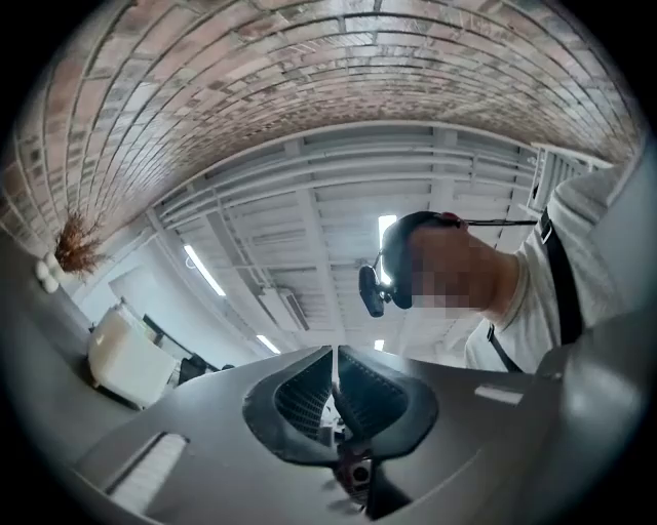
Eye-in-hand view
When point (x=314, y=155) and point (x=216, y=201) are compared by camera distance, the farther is point (x=216, y=201).
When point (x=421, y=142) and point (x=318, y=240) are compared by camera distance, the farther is point (x=318, y=240).
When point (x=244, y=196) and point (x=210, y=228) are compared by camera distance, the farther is point (x=210, y=228).
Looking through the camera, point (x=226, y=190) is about 4.6 feet away.
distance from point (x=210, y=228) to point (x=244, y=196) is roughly 2.8 feet
